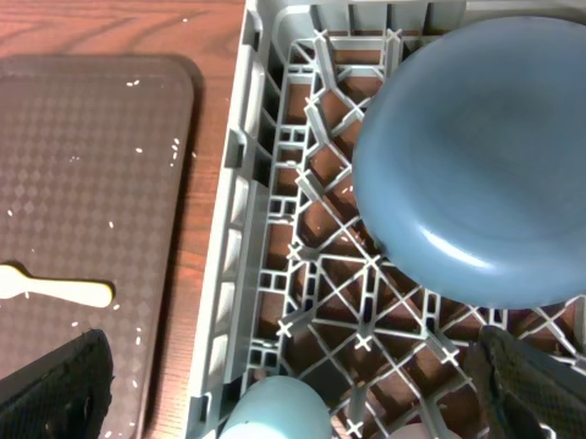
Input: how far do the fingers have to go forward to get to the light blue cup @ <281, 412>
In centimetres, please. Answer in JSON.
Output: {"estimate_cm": 10.2}
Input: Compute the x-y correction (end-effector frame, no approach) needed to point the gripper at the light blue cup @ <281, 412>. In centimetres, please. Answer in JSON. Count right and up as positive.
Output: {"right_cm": -0.2, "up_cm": -14.2}
